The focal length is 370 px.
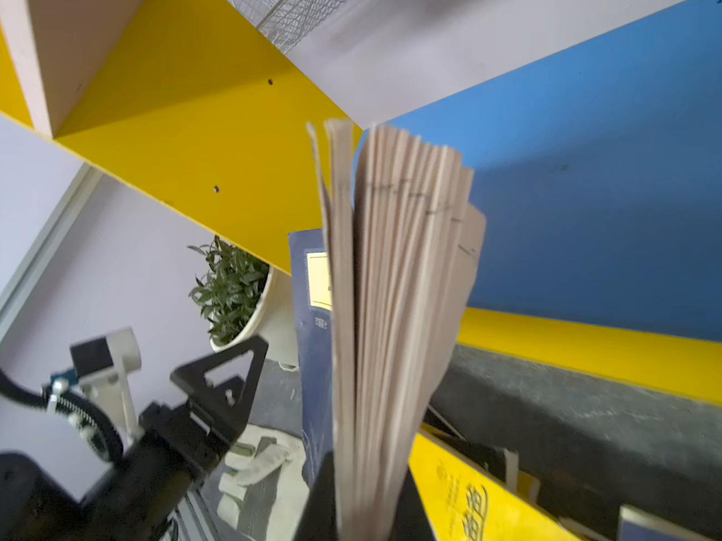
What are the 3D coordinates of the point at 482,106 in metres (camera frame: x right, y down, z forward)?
(0.108, -0.136, 0.326)

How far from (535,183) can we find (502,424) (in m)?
0.212

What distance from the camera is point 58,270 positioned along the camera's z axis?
1.890 ft

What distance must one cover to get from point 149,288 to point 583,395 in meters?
0.659

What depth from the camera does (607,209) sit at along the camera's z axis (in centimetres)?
21.2

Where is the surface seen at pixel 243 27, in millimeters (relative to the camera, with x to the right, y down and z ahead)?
(-122, -237, 380)

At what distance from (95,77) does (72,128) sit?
4.4 cm

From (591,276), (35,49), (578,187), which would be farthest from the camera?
(578,187)

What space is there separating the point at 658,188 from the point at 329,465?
8.50 inches

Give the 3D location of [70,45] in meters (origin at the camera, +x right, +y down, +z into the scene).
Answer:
(-0.161, -0.117, 0.202)

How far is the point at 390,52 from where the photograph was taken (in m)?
0.581

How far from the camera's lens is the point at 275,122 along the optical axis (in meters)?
0.404

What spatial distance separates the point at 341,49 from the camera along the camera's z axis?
24.22 inches

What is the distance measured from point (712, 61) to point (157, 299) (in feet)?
2.426

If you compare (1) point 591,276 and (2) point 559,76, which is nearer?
(1) point 591,276

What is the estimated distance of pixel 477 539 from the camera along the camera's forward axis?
0.837 ft

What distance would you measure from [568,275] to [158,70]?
1.205ft

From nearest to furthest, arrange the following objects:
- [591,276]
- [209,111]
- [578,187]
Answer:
[591,276] → [578,187] → [209,111]

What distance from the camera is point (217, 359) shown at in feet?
0.985

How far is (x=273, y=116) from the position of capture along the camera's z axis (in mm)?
402

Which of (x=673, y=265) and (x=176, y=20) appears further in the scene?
(x=176, y=20)

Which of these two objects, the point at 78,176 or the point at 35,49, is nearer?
the point at 35,49

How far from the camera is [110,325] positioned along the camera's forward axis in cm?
62.5
